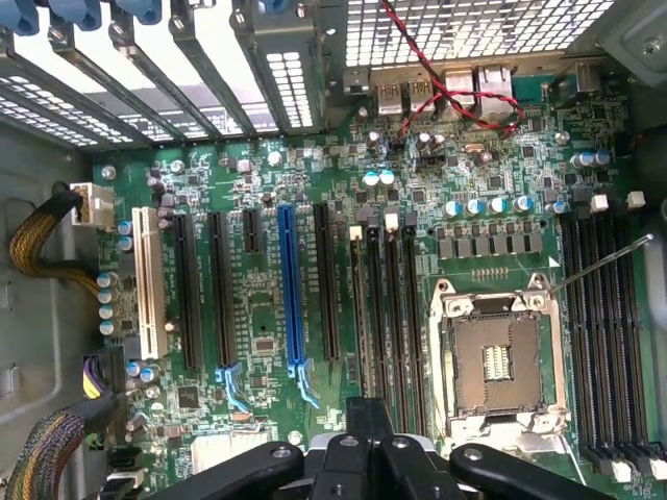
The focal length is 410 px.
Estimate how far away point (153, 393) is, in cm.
24.2
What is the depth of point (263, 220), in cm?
24.6
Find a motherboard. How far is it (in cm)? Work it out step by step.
Pixel: (288, 276)
Edge pixels: (101, 331), (643, 282)
Span in the image = √((643 - 101)² + (331 - 282)²) = 544 px
Actual span ≈ 32.0 cm
Depth = focal length × actual span / span in the image = 410 × 32.0 / 544 = 24.1 cm
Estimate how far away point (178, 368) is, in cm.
24.5
